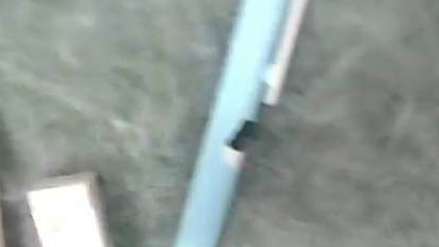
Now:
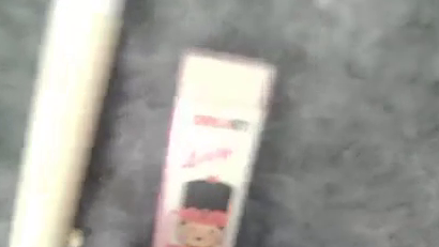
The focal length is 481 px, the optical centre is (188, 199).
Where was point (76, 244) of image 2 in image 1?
out of view
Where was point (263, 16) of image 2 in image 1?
[89, 143]
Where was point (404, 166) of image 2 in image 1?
[230, 213]
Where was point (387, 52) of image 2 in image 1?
[181, 143]
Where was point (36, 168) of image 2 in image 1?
out of view
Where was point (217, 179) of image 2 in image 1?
out of view
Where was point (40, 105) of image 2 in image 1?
out of view
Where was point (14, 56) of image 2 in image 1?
out of view
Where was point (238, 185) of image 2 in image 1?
out of view
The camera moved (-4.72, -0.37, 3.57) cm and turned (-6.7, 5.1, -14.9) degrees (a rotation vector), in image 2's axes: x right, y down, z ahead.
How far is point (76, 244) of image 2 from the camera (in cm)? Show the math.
Match in image 1: out of view, so can't triangulate
Depth by eye ~ 11.0 cm
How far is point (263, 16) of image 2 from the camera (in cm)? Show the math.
Match in image 1: (89, 143)
Lens distortion: small
Corrected for the turn = (89, 143) rotated by (6.7, -5.1, 14.9) degrees = (67, 53)
Disparity in x = 67 - 263 = -196 px
Pixels from centre = 67 - 188 = -121 px
Depth = (focal length * move right - pixels from centre * move ahead) / disparity = (481 * (-4.72) - (-121) * 3.57) / (-196) = (-2270.32 - (-431.97)) / (-196) = -1838.35 / (-196) = 9.4 cm
